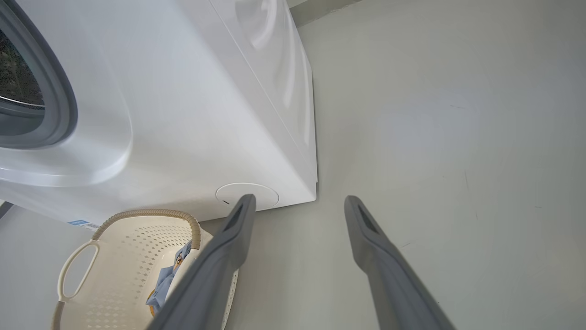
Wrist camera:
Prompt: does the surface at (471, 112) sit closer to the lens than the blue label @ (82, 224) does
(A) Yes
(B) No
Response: A

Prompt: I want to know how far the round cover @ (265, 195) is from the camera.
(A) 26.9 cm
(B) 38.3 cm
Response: B

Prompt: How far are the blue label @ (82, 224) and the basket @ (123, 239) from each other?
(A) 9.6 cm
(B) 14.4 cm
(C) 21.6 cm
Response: B

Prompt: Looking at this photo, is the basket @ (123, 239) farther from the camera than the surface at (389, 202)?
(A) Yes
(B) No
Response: A

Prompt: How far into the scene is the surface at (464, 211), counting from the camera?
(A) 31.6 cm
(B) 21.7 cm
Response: A

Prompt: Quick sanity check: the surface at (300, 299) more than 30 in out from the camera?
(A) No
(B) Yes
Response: A

